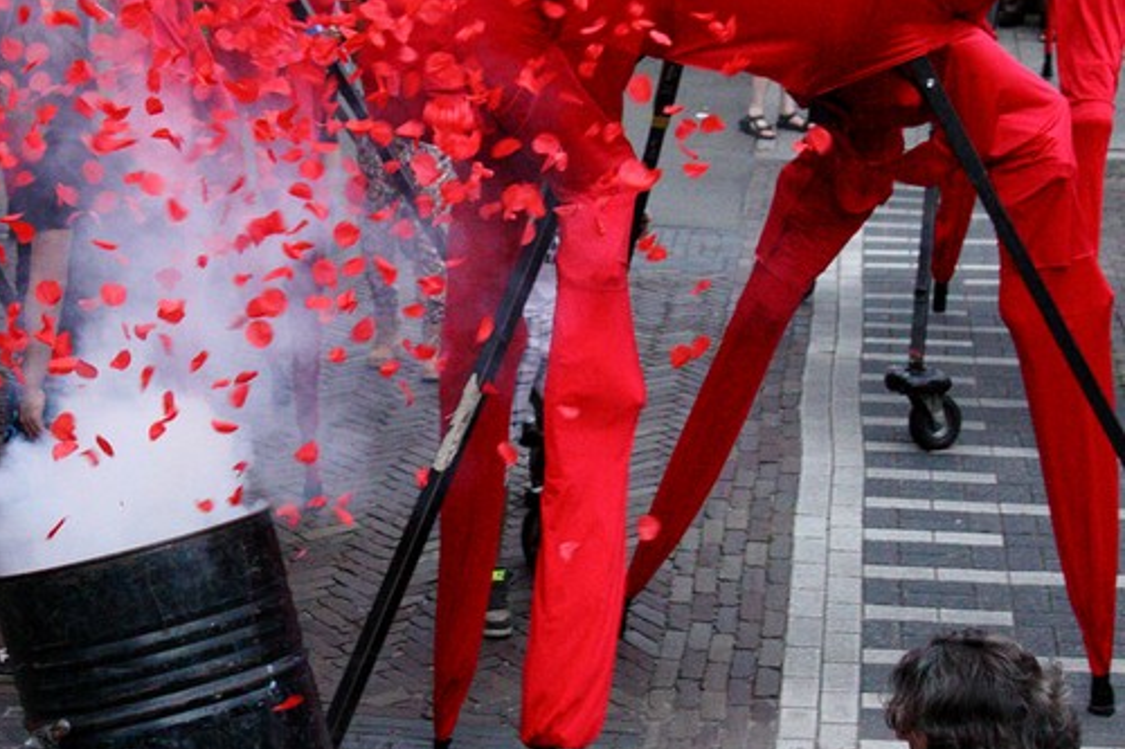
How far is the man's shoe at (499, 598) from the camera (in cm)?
659.4
